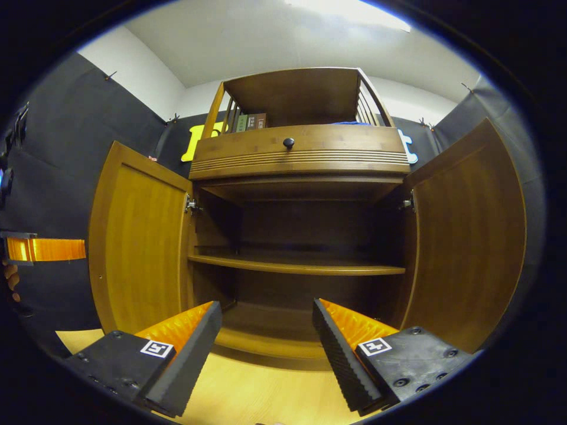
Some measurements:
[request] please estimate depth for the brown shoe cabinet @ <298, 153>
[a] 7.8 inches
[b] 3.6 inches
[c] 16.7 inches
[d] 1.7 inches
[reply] [c]
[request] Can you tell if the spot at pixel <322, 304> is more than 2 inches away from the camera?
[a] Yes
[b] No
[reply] [a]
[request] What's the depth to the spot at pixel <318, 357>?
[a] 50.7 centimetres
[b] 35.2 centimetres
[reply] [b]
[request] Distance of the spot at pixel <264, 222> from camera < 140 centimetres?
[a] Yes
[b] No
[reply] [a]
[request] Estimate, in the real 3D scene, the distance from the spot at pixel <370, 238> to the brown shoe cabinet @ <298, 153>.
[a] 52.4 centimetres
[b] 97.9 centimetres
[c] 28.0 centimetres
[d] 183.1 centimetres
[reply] [a]
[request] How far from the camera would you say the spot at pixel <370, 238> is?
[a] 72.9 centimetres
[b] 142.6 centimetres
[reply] [a]
